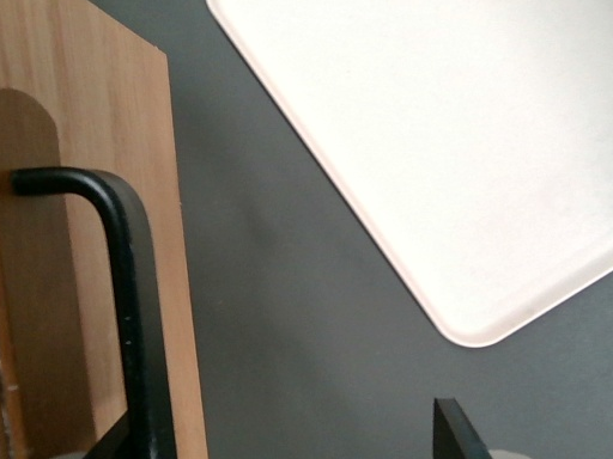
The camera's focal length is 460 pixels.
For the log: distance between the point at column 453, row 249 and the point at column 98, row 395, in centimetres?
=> 28.9 centimetres or so.
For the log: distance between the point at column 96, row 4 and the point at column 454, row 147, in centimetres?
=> 32.8 centimetres or so.
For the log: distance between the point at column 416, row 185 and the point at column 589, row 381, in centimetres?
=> 21.5 centimetres or so.
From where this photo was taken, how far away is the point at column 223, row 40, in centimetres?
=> It's roughly 39.1 centimetres from the lens.
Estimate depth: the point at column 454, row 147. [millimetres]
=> The point at column 454, row 147 sits about 366 millimetres away.
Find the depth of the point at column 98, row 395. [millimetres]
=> It's roughly 160 millimetres from the lens.
